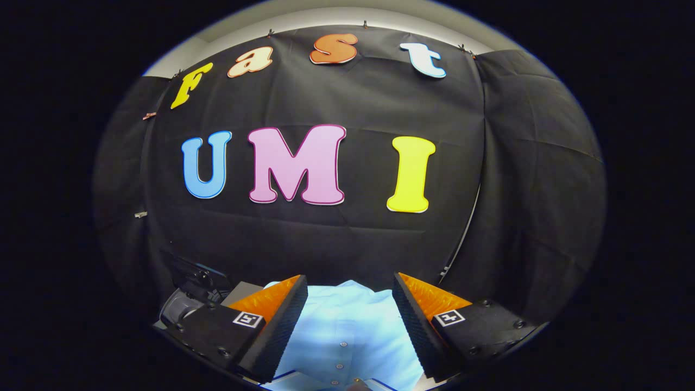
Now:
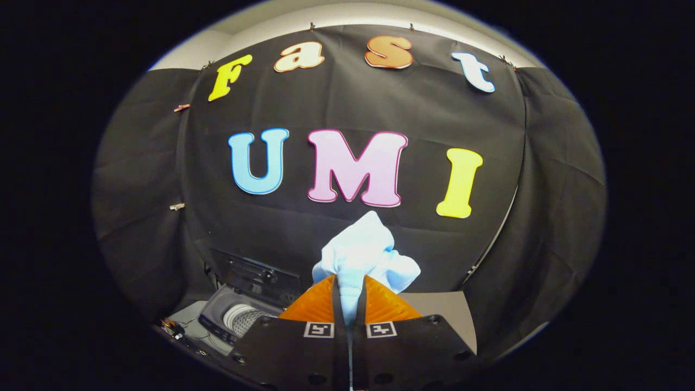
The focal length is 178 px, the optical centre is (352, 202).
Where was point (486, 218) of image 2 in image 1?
[449, 211]
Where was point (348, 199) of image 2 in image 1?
[289, 198]
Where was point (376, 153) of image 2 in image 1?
[313, 148]
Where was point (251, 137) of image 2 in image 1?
[200, 141]
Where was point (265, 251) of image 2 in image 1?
[218, 259]
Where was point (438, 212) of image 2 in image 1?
[390, 207]
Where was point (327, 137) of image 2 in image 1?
[264, 135]
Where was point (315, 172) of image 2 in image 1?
[255, 172]
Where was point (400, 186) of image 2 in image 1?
[343, 181]
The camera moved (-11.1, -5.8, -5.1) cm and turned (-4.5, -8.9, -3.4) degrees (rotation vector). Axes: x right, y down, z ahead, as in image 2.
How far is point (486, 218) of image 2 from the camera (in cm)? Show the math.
Match in image 1: (449, 211)
Lens distortion: too large to triangulate
Depth ≈ 59.4 cm
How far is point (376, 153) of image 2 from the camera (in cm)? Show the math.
Match in image 1: (313, 148)
Lens distortion: too large to triangulate
Depth ≈ 59.7 cm
